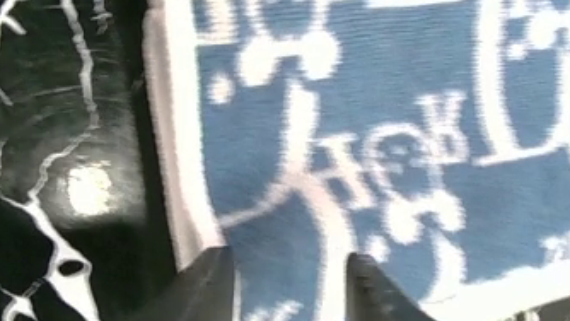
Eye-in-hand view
In this image, is the pinched towel at (497, 96) less than 20 centimetres from the tips of the fingers?
1. No 2. Yes

2. Yes

